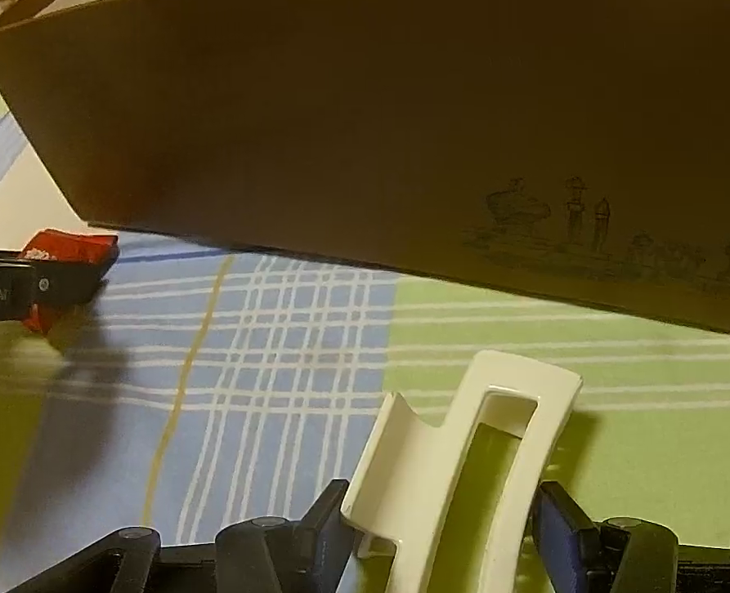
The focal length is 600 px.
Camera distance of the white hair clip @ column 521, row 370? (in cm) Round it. 14 centimetres
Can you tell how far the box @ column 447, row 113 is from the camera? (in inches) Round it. 6 inches
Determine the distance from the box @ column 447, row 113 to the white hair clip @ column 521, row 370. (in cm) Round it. 7 centimetres
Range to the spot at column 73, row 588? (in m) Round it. 0.07 metres
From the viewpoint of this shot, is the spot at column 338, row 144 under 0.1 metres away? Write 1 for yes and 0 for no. 0
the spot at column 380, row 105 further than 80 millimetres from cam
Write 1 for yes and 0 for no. 1
